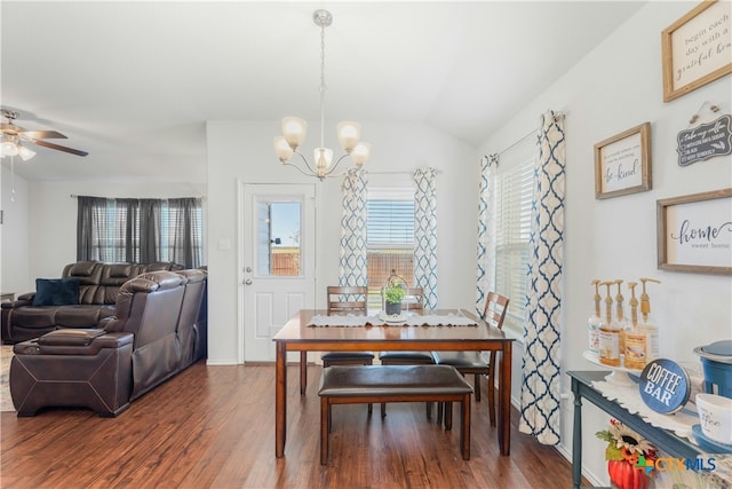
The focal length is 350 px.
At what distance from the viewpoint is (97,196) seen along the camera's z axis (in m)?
6.12

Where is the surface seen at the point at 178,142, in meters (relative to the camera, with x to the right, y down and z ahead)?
(-2.54, -1.38, 4.75)

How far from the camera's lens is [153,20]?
2.37m

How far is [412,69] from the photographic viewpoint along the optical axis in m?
2.86

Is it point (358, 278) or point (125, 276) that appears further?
point (125, 276)

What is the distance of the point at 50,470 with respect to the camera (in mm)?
2078

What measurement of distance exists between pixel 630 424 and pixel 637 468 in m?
0.42

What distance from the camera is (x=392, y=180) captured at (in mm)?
4012

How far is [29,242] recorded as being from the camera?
6035 millimetres

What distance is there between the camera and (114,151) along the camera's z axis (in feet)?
16.8

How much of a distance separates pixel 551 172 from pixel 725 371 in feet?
4.84

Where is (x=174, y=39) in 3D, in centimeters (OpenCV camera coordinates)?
(-140, -150, 256)

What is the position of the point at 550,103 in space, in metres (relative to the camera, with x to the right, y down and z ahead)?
(1.32, -1.00, 2.49)

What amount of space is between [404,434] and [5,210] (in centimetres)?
712

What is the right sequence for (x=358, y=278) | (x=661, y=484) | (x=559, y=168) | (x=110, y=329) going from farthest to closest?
(x=358, y=278) → (x=110, y=329) → (x=559, y=168) → (x=661, y=484)

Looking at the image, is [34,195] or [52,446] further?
[34,195]

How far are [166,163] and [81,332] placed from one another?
139 inches

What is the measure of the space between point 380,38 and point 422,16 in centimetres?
36

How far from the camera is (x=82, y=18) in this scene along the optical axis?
2.37 metres

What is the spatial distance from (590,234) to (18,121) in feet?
19.4

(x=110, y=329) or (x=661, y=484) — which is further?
(x=110, y=329)

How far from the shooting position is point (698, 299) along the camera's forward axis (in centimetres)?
140

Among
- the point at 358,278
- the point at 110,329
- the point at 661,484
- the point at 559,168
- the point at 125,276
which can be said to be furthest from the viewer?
the point at 125,276
